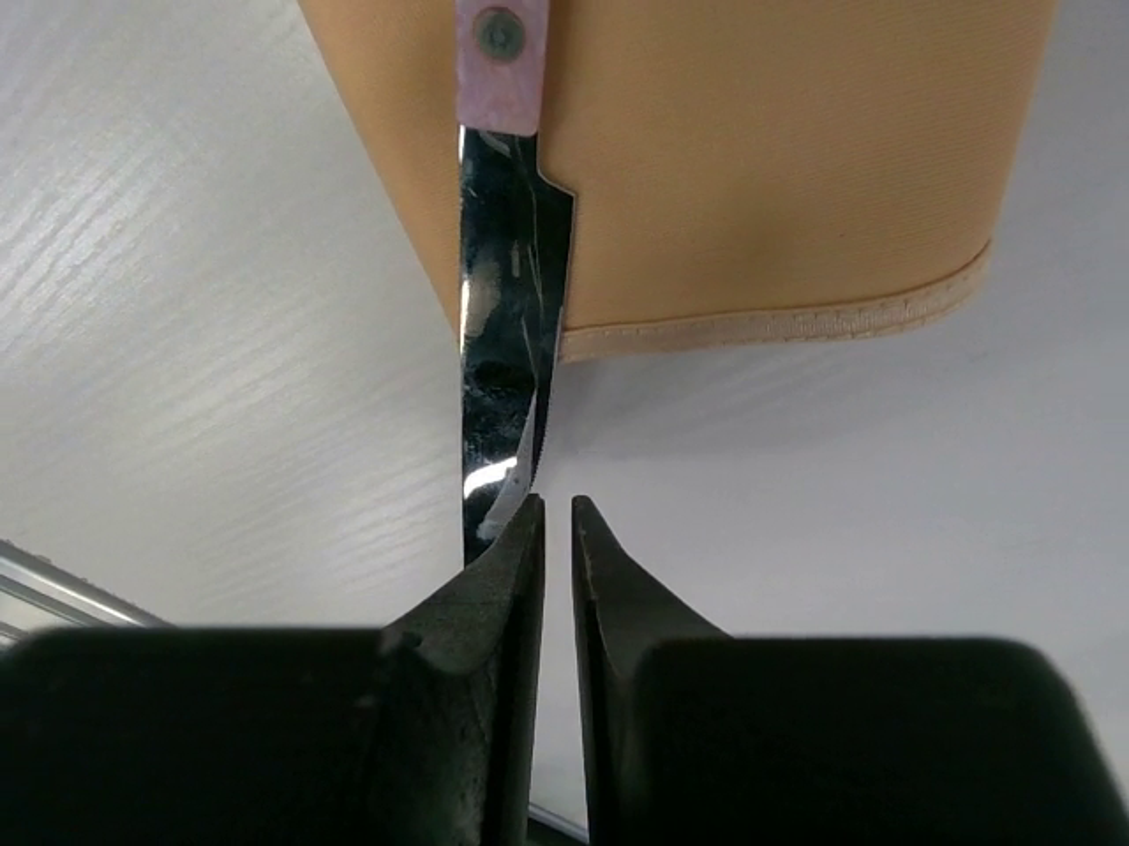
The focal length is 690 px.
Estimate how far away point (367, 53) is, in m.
0.092
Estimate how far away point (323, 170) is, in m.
0.112
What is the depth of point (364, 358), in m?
0.141
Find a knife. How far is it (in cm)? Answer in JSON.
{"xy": [515, 215], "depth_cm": 10.2}
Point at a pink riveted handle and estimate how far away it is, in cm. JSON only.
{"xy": [500, 92], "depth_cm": 8.9}
